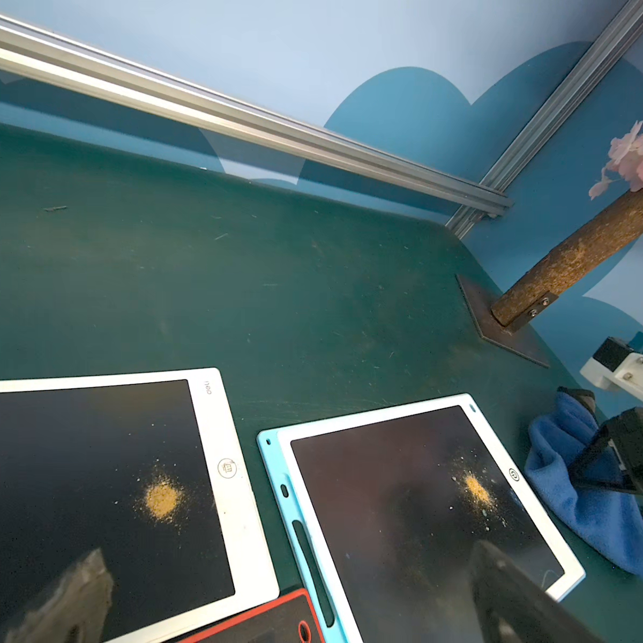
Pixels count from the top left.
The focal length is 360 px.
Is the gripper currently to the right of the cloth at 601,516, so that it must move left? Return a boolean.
false

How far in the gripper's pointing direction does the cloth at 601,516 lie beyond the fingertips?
around 7.3 inches

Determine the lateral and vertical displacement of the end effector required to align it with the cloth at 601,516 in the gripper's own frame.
right by 12.4 inches / down by 8.4 inches

